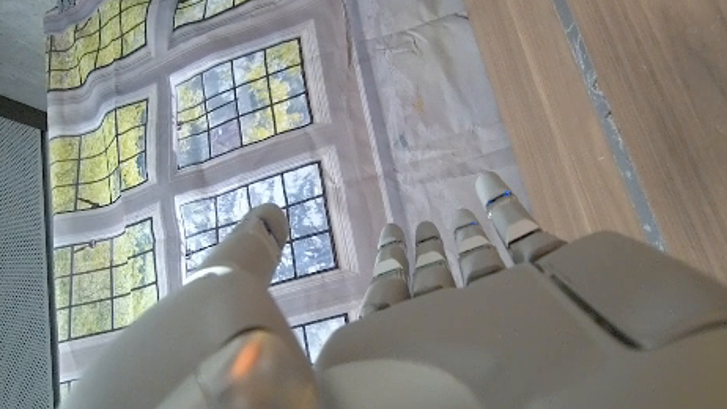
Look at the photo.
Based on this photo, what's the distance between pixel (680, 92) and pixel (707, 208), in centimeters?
Roughly 6.0cm
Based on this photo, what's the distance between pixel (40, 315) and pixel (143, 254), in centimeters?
Roughly 93.6cm
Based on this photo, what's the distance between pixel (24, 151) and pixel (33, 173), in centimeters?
Roughly 7.8cm
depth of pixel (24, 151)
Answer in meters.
Roughly 1.327m
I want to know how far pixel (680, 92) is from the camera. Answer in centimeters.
Roughly 18.0cm
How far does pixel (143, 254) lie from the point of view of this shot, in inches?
Roughly 25.3in
